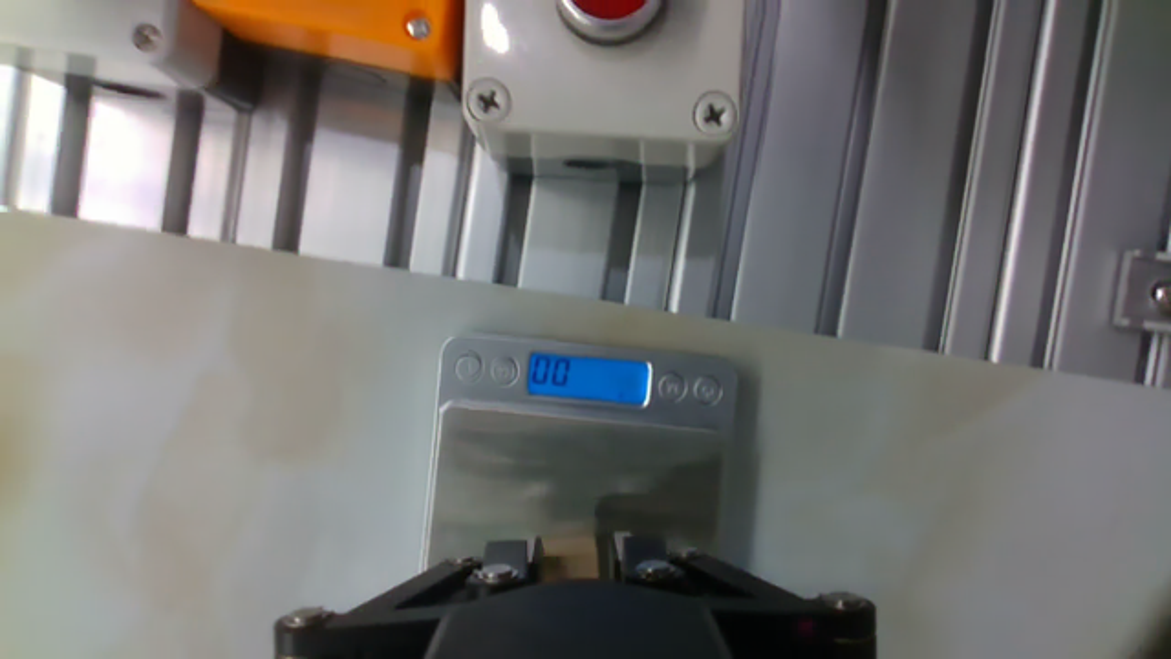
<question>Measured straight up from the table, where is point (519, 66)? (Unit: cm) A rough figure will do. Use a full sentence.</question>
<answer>Point (519, 66) is 8 cm above the table.</answer>
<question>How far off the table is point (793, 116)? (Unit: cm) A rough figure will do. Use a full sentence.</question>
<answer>Point (793, 116) is 0 cm above the table.</answer>
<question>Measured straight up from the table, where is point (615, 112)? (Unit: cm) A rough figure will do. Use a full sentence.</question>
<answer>Measured up from the table, point (615, 112) is at 8 cm.</answer>
